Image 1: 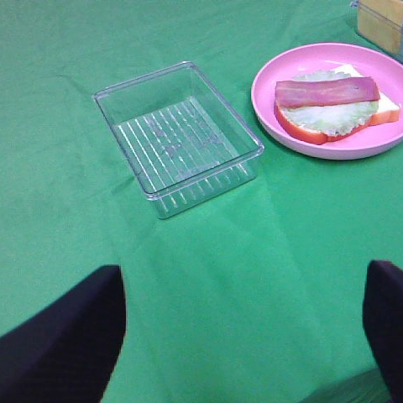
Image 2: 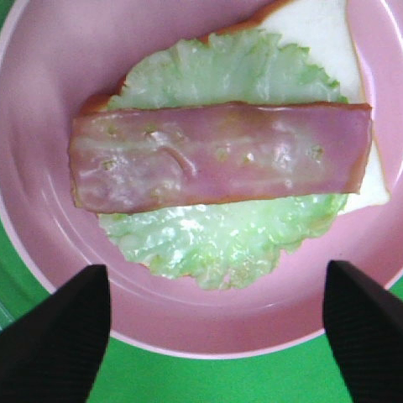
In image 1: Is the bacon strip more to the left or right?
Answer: right
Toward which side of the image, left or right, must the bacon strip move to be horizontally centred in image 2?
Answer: right
